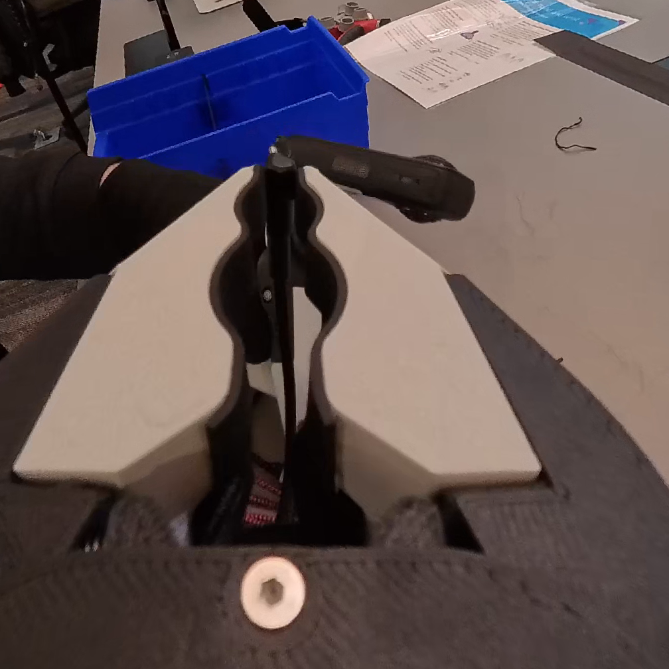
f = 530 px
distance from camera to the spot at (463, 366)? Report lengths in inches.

3.2 in

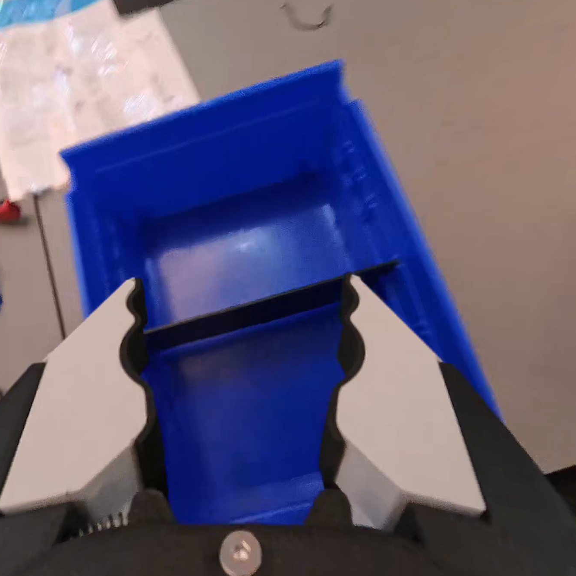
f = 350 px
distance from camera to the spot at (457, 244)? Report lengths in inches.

13.0 in

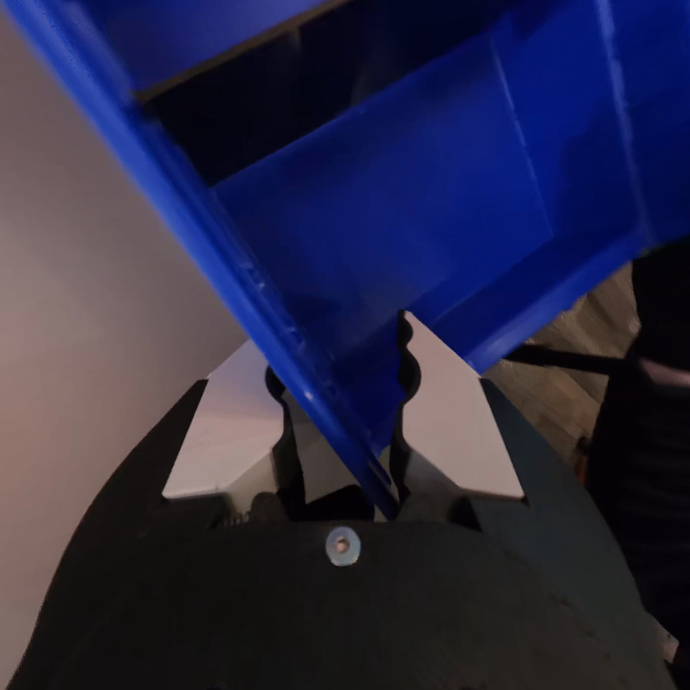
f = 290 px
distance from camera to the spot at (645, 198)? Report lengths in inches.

6.5 in

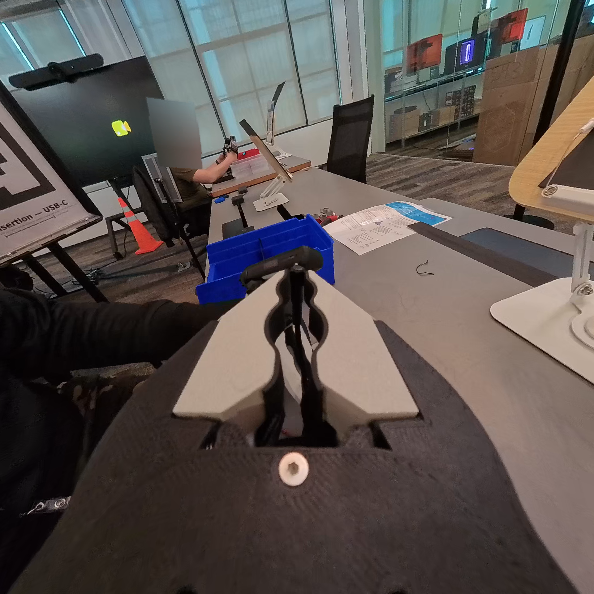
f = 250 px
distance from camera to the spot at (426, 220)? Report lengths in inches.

27.0 in

